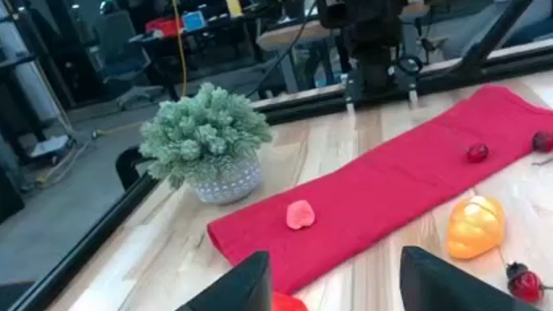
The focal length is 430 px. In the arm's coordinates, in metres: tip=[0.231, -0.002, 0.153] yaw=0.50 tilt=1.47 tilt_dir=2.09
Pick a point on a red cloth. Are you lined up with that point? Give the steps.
Red cloth: pixel (414, 173)
Where the gripper would land, going straight down: below the image
Offset right in the image ~ 0.094 m
Offset up in the image ~ 0.357 m
Image right, in the arm's axes = (cos(yaw), sin(yaw)) = (cos(0.50), sin(0.50)) = (0.878, 0.479)
Image up, in the arm's axes = (-sin(yaw), cos(yaw)) = (-0.479, 0.878)
Move = offset right * image right + offset up * image up = 0.094 * (0.878, 0.479) + 0.357 * (-0.479, 0.878) = (-0.088, 0.358) m
Target = tip + move = (0.231, -0.002) + (-0.088, 0.358) = (0.143, 0.356) m
Length of the move = sqrt((-0.088)**2 + 0.358**2) = 0.369 m
Lined up (within 0.02 m)? 0.369 >= 0.02, so no
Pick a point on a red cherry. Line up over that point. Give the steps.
Red cherry: pixel (478, 150)
Where the gripper would land, going straight down: below the image
Offset right in the image ~ 0.166 m
Offset up in the image ~ 0.354 m
Image right, in the arm's axes = (cos(yaw), sin(yaw)) = (cos(0.50), sin(0.50)) = (0.878, 0.479)
Image up, in the arm's axes = (-sin(yaw), cos(yaw)) = (-0.479, 0.878)
Move = offset right * image right + offset up * image up = 0.166 * (0.878, 0.479) + 0.354 * (-0.479, 0.878) = (-0.024, 0.390) m
Target = tip + move = (0.231, -0.002) + (-0.024, 0.390) = (0.207, 0.388) m
Length of the move = sqrt((-0.024)**2 + 0.390**2) = 0.391 m
Lined up already (within 0.02 m)? 0.391 >= 0.02, so no
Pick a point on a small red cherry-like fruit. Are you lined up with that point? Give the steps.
Small red cherry-like fruit: pixel (543, 140)
Where the gripper would land, going straight down: below the image
Offset right in the image ~ 0.232 m
Offset up in the image ~ 0.348 m
Image right, in the arm's axes = (cos(yaw), sin(yaw)) = (cos(0.50), sin(0.50)) = (0.878, 0.479)
Image up, in the arm's axes = (-sin(yaw), cos(yaw)) = (-0.479, 0.878)
Move = offset right * image right + offset up * image up = 0.232 * (0.878, 0.479) + 0.348 * (-0.479, 0.878) = (0.037, 0.417) m
Target = tip + move = (0.231, -0.002) + (0.037, 0.417) = (0.268, 0.415) m
Length of the move = sqrt(0.037**2 + 0.417**2) = 0.419 m
Lined up (within 0.02 m)? 0.419 >= 0.02, so no
